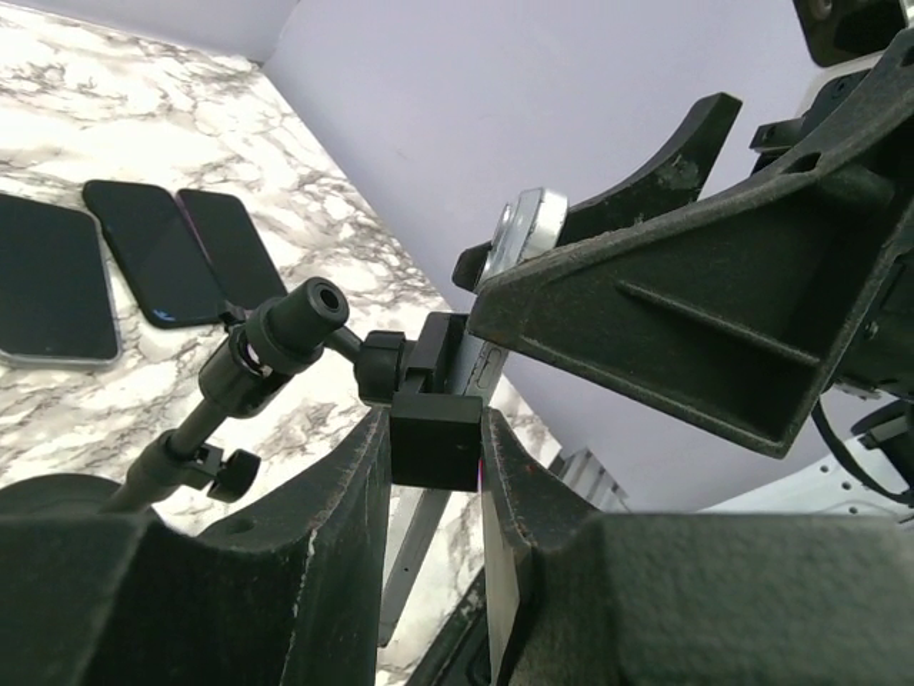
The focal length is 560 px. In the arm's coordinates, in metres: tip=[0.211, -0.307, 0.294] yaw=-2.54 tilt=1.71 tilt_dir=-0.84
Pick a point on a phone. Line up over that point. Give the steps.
Phone: at (59, 322)
Going straight down, the gripper lands at: (436, 420)
Error right in the picture: about -0.128 m
Error up in the picture: about 0.200 m
Picture right, in the arm's axes = (cos(yaw), sin(yaw)) = (cos(-2.54), sin(-2.54)) = (-0.824, -0.566)
Picture up, in the arm's axes = (-sin(yaw), cos(yaw)) = (0.566, -0.824)
Move = error right * picture right + error up * picture up = -0.128 * (-0.824, -0.566) + 0.200 * (0.566, -0.824) = (0.219, -0.092) m
Goal = tip + move = (0.211, -0.307) + (0.219, -0.092) = (0.430, -0.399) m
Length of the move = sqrt(0.219^2 + (-0.092)^2) = 0.238 m
Lined up before the move (within 0.02 m)? 0.238 >= 0.02, so no
